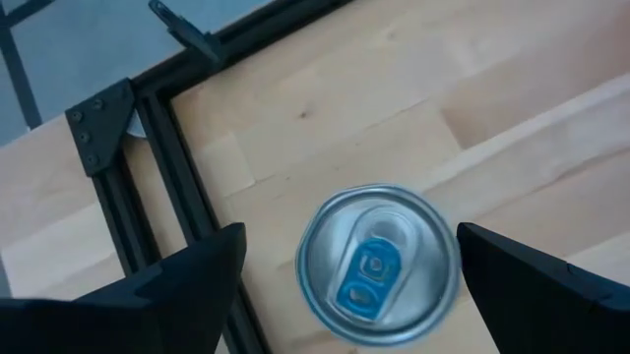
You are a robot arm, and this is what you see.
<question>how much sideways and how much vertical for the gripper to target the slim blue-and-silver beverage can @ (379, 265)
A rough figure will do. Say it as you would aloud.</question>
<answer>Right: nine millimetres / down: three millimetres.</answer>
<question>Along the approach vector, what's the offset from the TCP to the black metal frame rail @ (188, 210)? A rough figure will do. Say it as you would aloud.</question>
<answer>One hundred twenty-one millimetres.</answer>
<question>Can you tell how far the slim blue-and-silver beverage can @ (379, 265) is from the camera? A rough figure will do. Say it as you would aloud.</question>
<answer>One hundred millimetres.</answer>
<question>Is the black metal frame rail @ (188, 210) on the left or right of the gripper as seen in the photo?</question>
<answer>Left.</answer>
